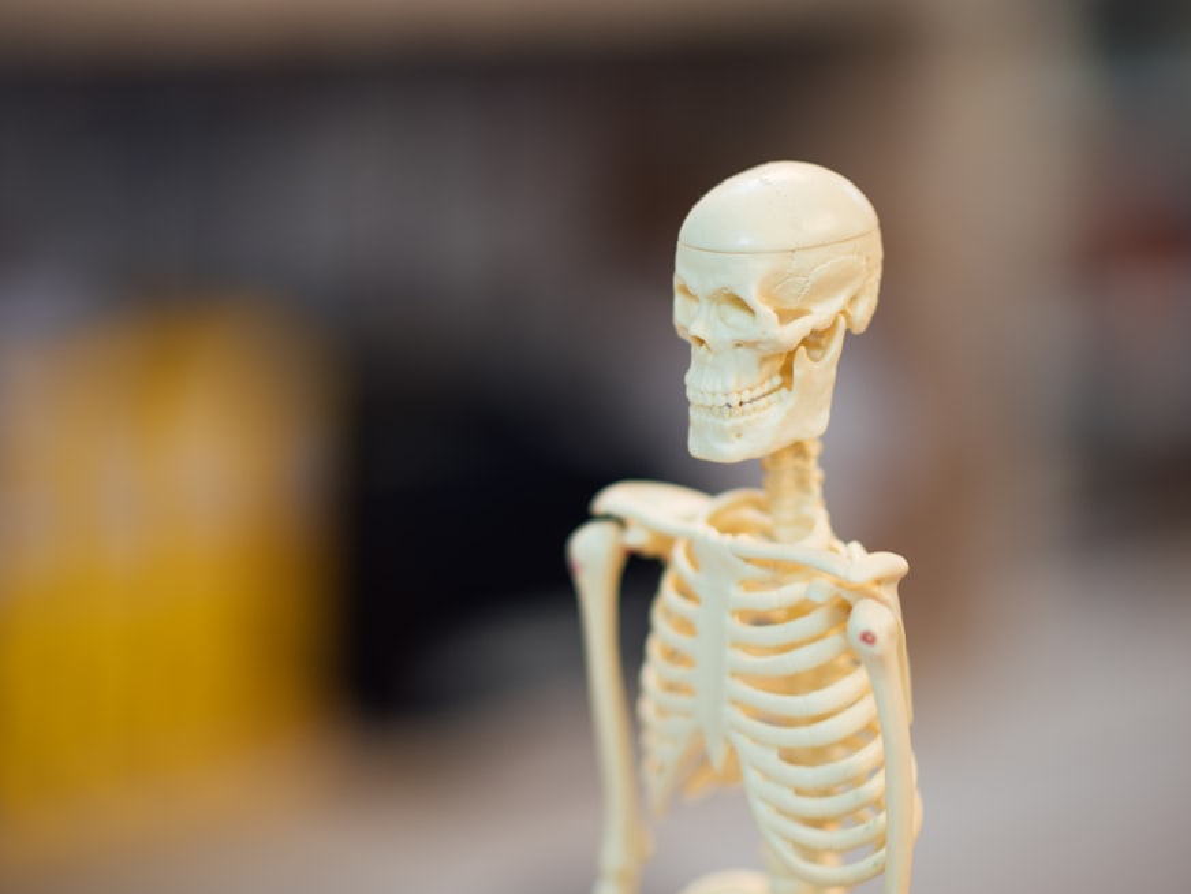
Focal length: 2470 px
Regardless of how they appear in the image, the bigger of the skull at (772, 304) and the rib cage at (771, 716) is the rib cage.
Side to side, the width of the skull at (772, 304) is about 4.7cm.
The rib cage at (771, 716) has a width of 6.1cm.
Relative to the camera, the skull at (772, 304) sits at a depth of 58.5cm.
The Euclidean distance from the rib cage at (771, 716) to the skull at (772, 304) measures 10.8cm.
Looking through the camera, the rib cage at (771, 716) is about 62.1cm away.
